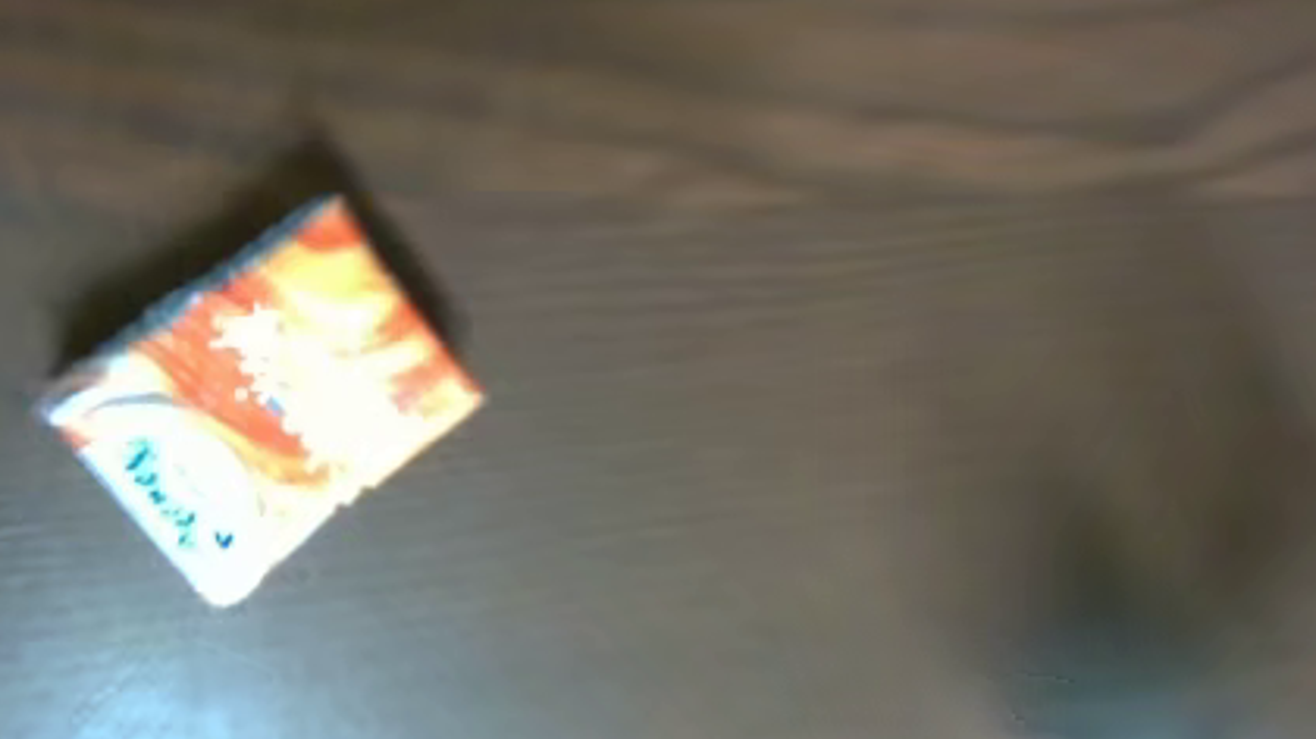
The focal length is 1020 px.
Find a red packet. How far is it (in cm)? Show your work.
Location: (277, 389)
Edges: (126, 507), (405, 294)
Size in the image = √((405 − 126)² + (507 − 294)²) = 351 px
Actual size ≈ 7.0 cm
Distance from the camera = focal length × actual size / size in the image = 1020 × 7.0 / 351 = 20.3 cm
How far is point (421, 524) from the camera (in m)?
0.253
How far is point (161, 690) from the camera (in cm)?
23.8
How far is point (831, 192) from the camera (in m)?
0.277
